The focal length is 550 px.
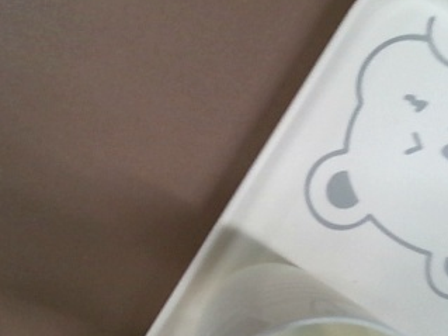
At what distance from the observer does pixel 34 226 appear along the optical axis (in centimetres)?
20.7

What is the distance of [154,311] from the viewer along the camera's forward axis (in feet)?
0.707

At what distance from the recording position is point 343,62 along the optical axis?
20.7 centimetres

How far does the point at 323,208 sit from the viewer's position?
0.700ft

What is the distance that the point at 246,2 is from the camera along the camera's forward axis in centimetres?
20.5

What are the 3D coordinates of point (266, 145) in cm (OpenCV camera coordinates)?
(1.6, -0.8, 20.4)

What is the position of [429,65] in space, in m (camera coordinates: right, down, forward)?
(0.080, -0.040, 0.210)

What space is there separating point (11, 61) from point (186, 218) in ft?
0.281

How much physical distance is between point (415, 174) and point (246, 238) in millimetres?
72

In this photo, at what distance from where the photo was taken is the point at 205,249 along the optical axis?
8.09 inches

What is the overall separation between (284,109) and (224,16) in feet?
0.135

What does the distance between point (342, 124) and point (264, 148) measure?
0.102ft

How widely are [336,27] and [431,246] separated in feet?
0.316

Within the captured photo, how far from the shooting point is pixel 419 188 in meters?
0.216

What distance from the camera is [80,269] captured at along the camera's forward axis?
21.1cm

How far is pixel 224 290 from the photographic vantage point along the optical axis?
0.680 ft

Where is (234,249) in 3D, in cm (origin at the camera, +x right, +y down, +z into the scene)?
(0.4, 3.2, 21.1)

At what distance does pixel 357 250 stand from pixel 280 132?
58mm
